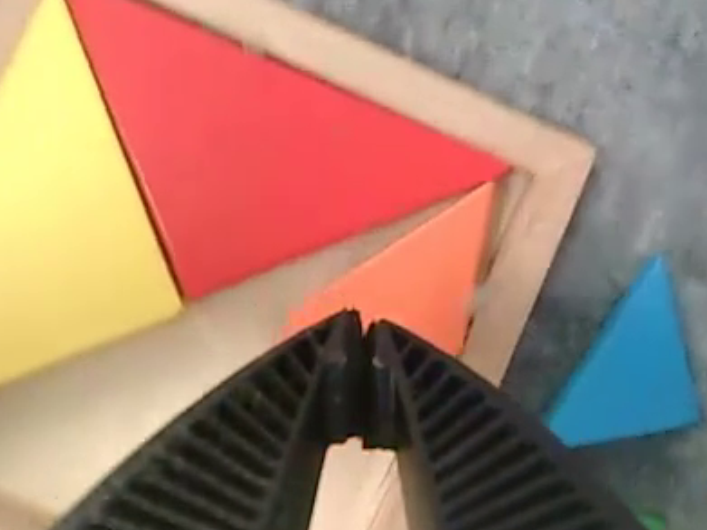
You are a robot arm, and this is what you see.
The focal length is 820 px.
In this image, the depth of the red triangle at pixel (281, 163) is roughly 16.6 centimeters.
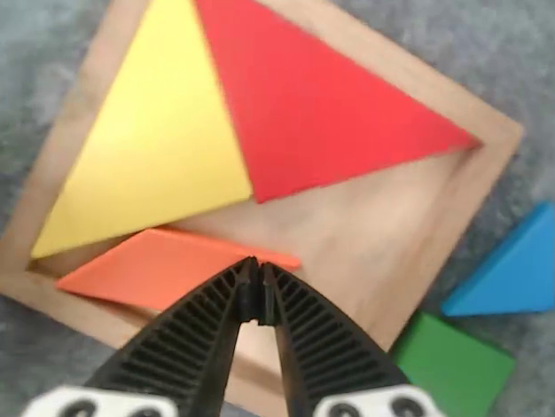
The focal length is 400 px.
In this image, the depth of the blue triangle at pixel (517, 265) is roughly 13.1 centimeters.
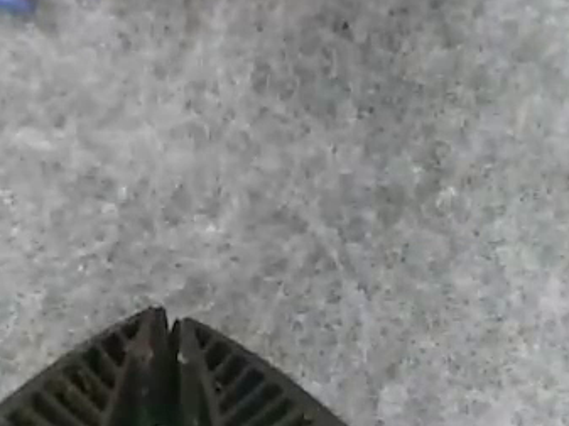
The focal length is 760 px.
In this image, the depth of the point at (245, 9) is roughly 14.0 centimeters.
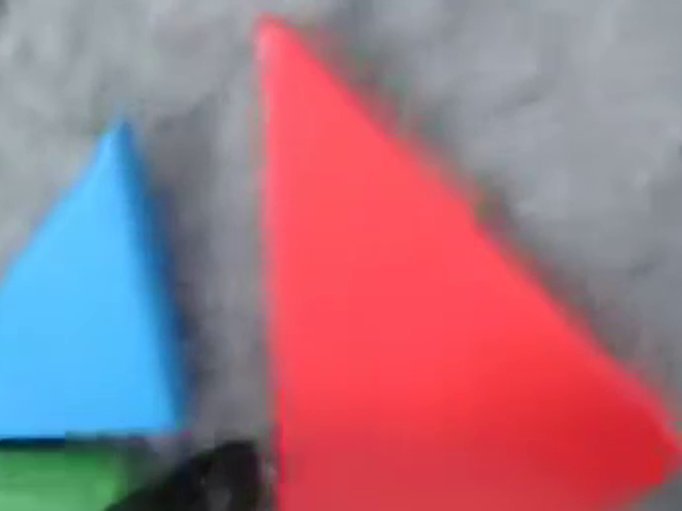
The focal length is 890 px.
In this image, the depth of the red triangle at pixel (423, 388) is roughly 10.1 centimeters.
